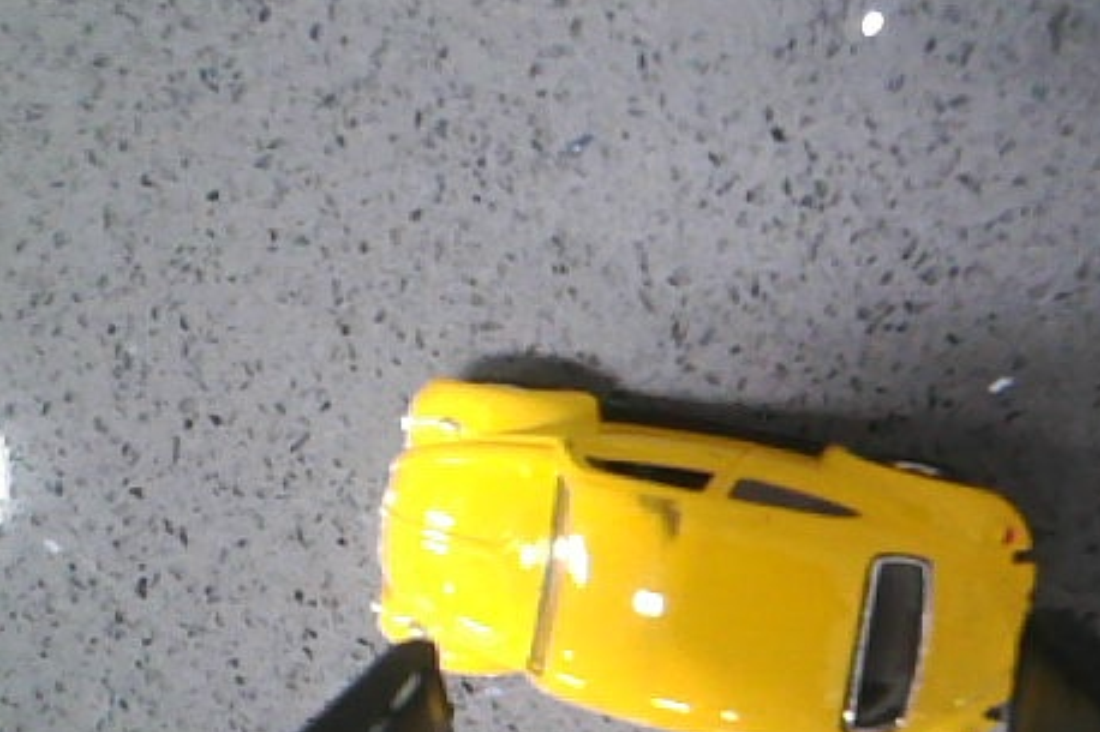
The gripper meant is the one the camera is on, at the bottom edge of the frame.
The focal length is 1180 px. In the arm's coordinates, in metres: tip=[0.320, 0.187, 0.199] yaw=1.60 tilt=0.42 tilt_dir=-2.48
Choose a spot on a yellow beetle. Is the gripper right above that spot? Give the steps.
Yellow beetle: pixel (731, 589)
Going straight down, the gripper lands at: (840, 613)
Offset right in the image ~ -0.015 m
Offset up in the image ~ 0.003 m
Image right, in the arm's axes = (cos(yaw), sin(yaw)) = (cos(1.60), sin(1.60)) = (-0.029, 1.000)
Image up, in the arm's axes = (-sin(yaw), cos(yaw)) = (-1.000, -0.029)
Move = offset right * image right + offset up * image up = -0.015 * (-0.029, 1.000) + 0.003 * (-1.000, -0.029) = (-0.003, -0.015) m
Target = tip + move = (0.320, 0.187) + (-0.003, -0.015) = (0.317, 0.172) m
Distance to move = sqrt((-0.003)**2 + (-0.015)**2) = 0.015 m
Lined up (within 0.02 m)? 0.015 < 0.02, so yes
